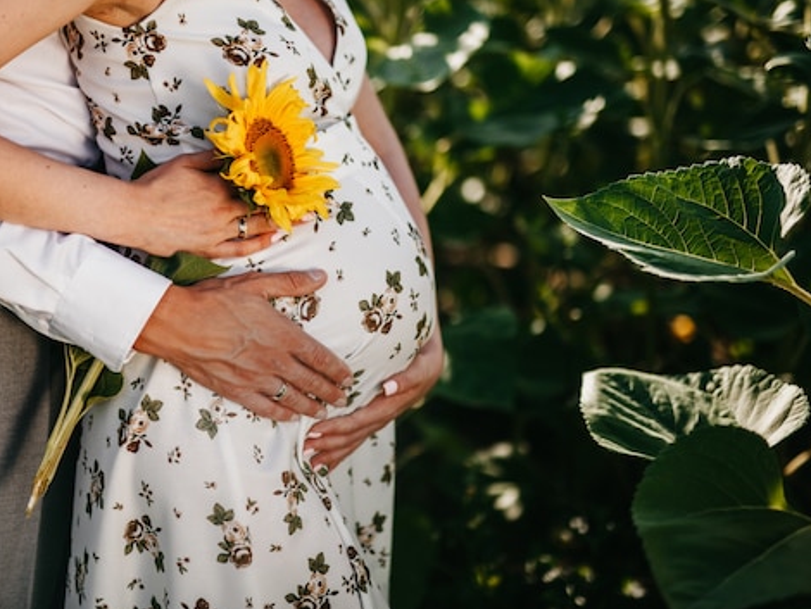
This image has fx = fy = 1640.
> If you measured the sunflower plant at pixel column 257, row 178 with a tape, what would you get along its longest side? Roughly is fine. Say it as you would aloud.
forty-two centimetres
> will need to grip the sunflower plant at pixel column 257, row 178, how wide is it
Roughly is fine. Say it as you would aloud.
fourteen centimetres
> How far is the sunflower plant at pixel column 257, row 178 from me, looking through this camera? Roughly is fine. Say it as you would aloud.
one hundred thirty-nine centimetres
